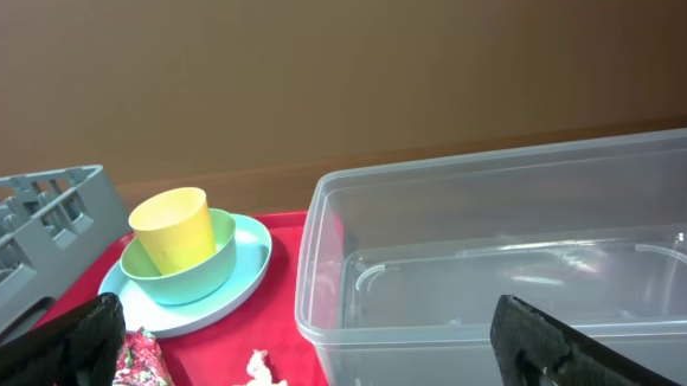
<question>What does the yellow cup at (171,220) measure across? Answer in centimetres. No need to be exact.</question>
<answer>6cm</answer>
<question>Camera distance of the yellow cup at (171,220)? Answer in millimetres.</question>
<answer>354mm</answer>
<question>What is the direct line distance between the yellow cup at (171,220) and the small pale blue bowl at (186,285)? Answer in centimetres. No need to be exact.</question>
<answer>6cm</answer>
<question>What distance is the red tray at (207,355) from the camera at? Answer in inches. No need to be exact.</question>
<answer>12in</answer>
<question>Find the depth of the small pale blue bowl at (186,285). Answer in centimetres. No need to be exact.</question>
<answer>35cm</answer>
